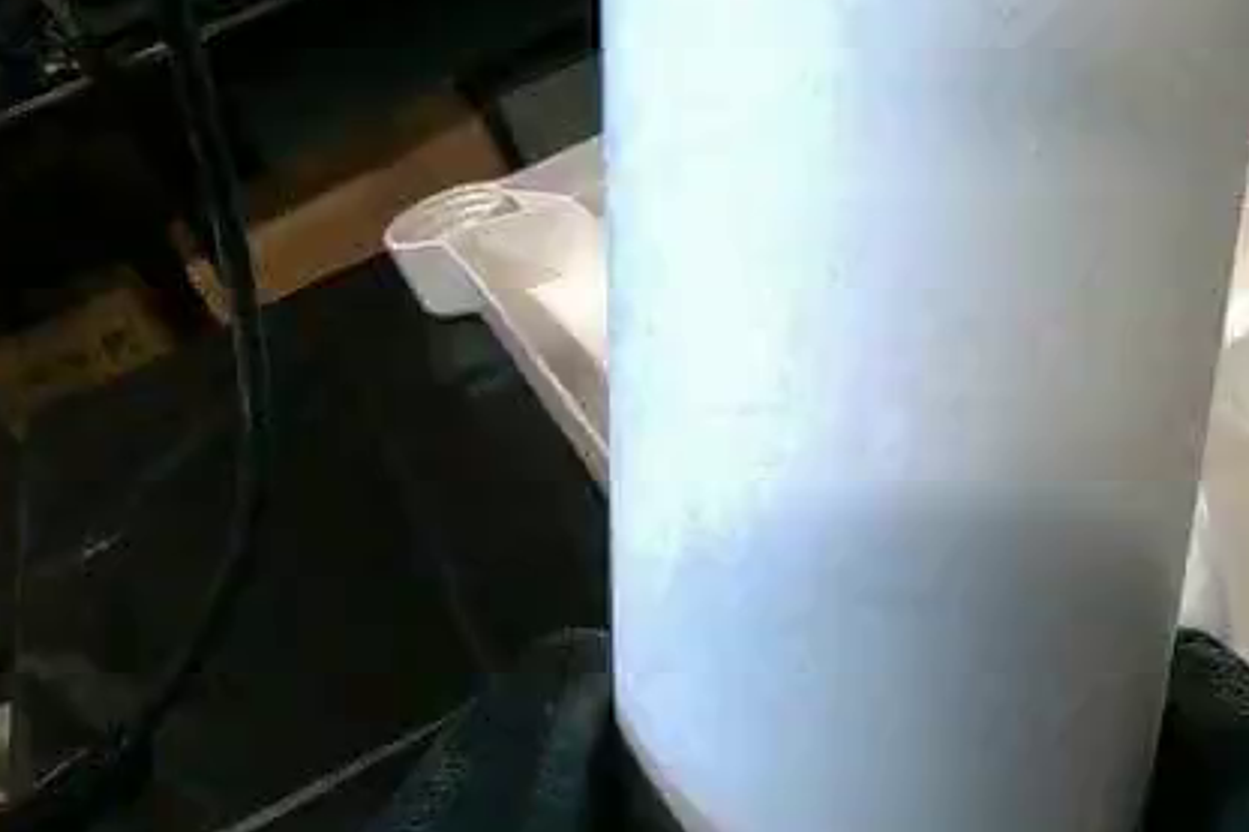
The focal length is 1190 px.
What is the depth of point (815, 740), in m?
0.071
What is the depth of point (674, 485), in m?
0.073
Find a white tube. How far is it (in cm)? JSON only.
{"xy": [929, 103], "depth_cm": 6.0}
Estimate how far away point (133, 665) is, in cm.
39.3
